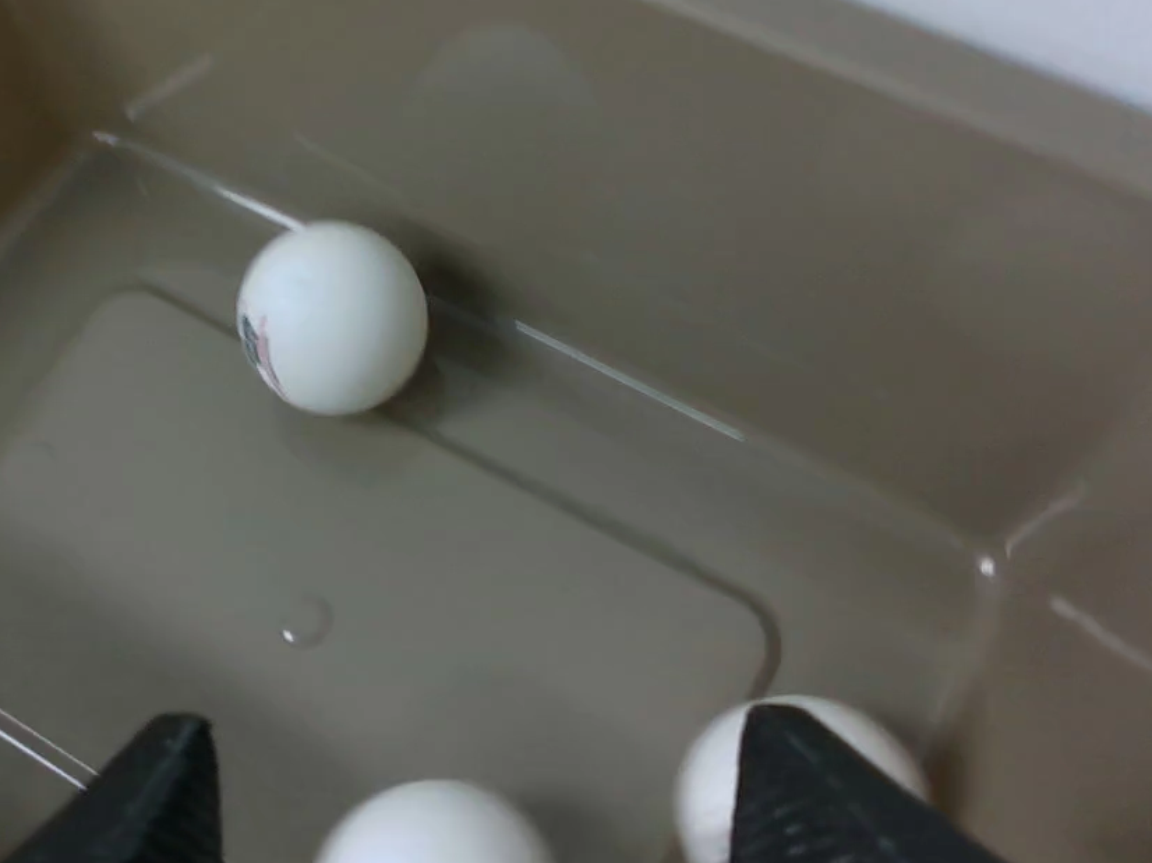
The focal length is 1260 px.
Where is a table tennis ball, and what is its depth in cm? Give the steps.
Location: (329, 310)
Endpoints: (299, 228), (367, 408)
Apparent span = sqrt((367 - 299)^2 + (408 - 228)^2) = 192 px
Physical span ≈ 4.0 cm
Distance = focal length * physical span / apparent span = 1260 * 4.0 / 192 = 26.2 cm
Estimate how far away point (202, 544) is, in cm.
27.4
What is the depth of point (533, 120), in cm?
24.5
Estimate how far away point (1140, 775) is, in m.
0.182
